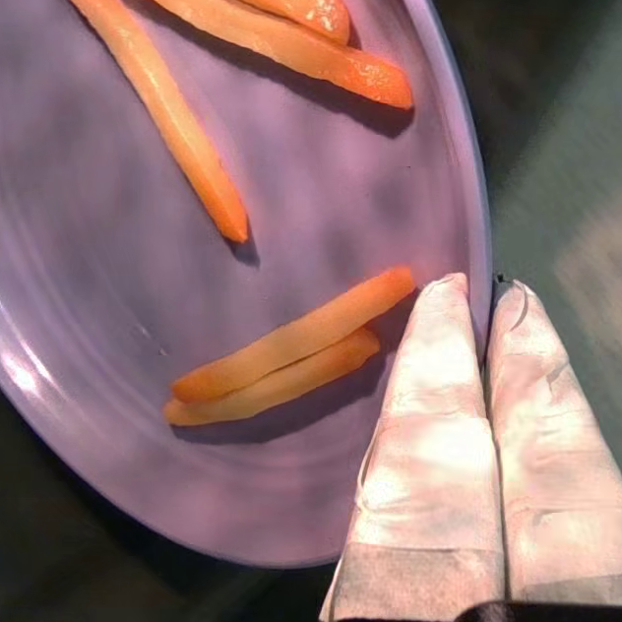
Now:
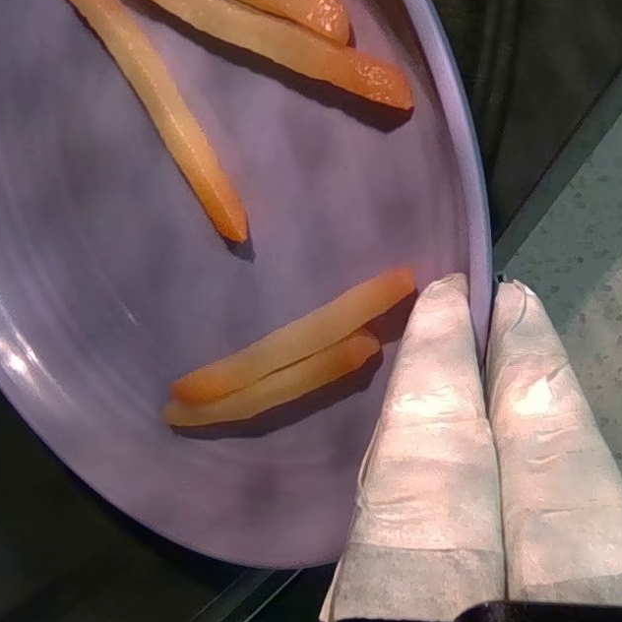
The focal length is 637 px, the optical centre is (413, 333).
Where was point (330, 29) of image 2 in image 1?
moved
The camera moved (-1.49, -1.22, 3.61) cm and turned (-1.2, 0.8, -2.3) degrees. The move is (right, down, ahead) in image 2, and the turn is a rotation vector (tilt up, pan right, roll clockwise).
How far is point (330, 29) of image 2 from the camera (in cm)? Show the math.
Same point in image 1: it moved, so can't triangulate
Estimated depth ≈ 14.2 cm
